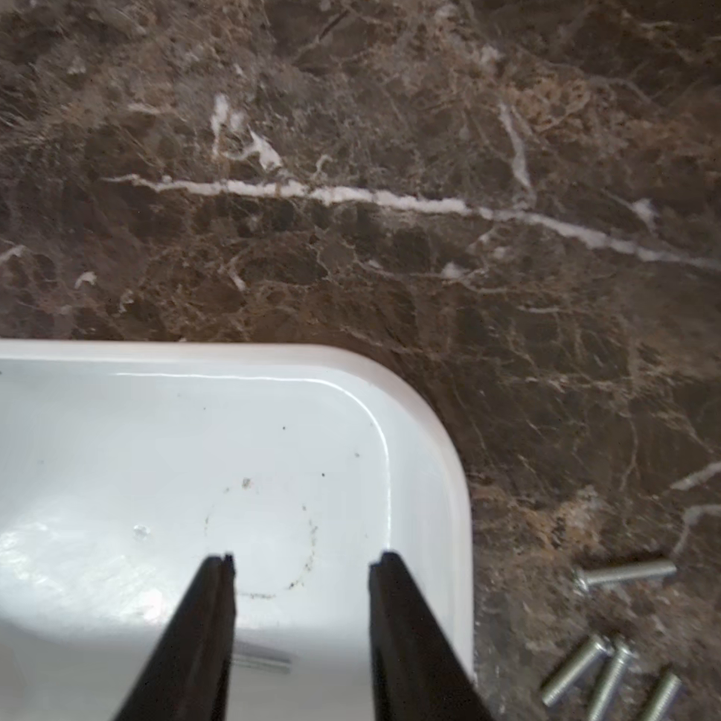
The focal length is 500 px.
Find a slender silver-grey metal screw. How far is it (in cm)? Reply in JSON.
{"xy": [598, 647], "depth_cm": 18.3}
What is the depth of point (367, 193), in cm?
21.5
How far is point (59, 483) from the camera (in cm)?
23.6
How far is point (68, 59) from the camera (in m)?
0.258
